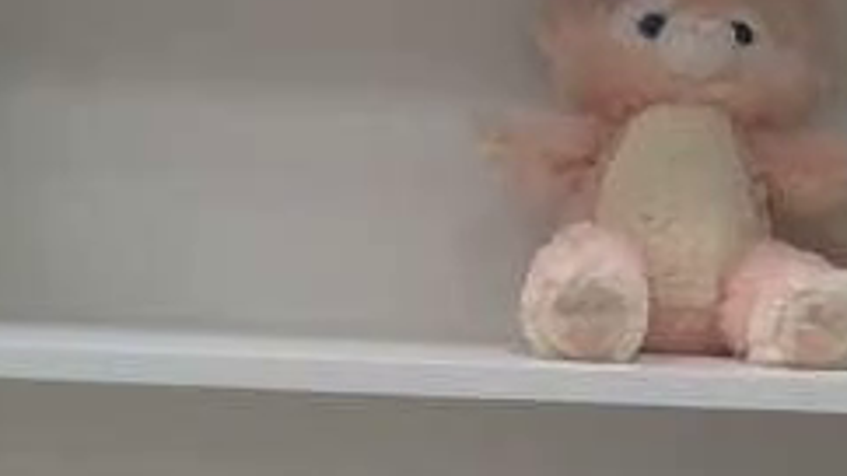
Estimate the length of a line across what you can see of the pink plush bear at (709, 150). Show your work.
Physical span ≈ 20.5 cm
Edge pixels: (510, 166), (842, 141)
Span in the image = √((842 − 510)² + (166 − 141)²) = 333 px
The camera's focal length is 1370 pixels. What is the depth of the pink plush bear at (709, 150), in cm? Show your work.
Depth = focal length × physical span ÷ span in the image = 1370 × 20.5 ÷ 333 = 84.3 cm
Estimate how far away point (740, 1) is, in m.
0.85
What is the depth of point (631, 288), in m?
0.74
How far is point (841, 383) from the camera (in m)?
0.71
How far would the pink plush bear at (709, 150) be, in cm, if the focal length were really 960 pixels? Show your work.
Depth = focal length × physical span ÷ span in the image = 960 × 20.5 ÷ 333 = 59.1 cm
